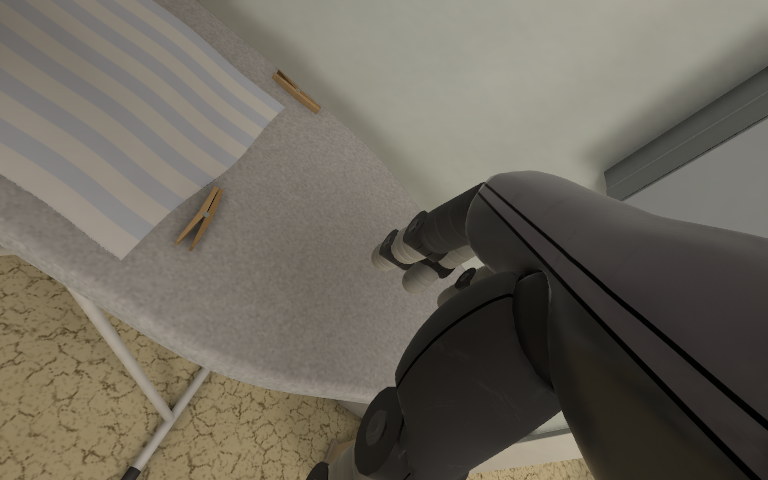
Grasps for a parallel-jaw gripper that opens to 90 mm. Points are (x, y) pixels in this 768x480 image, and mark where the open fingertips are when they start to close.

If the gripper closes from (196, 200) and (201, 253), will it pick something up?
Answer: No

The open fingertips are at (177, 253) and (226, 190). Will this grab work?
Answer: Yes

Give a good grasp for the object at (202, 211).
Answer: [[184, 209], [221, 228]]

